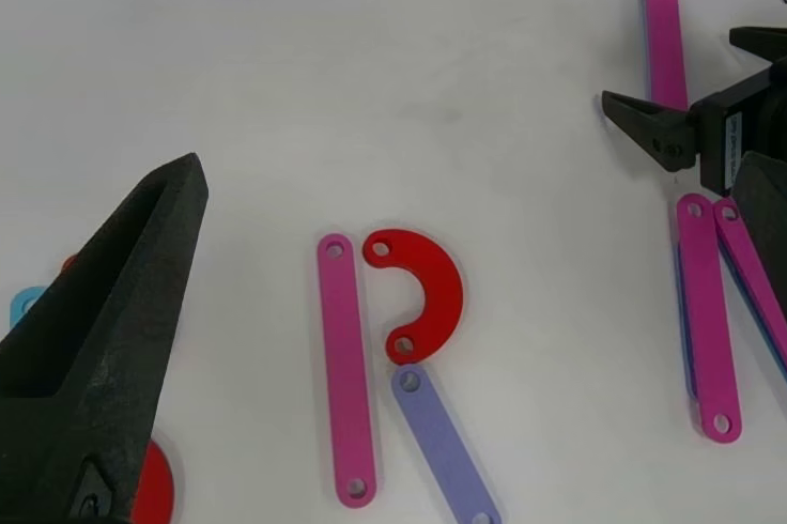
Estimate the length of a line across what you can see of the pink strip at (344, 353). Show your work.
True size ≈ 12.9 cm
Edge pixels: (335, 234), (357, 507)
Apparent size = √((357 − 335)² + (507 − 234)²) = 274 px
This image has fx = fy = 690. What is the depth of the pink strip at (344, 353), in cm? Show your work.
Depth = focal length × true size / apparent size = 690 × 12.9 / 274 = 32.5 cm
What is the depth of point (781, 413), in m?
0.35
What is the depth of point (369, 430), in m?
0.32
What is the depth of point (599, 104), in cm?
41.1
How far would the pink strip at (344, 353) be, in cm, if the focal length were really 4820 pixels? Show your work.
Depth = focal length × true size / apparent size = 4820 × 12.9 / 274 = 226.9 cm
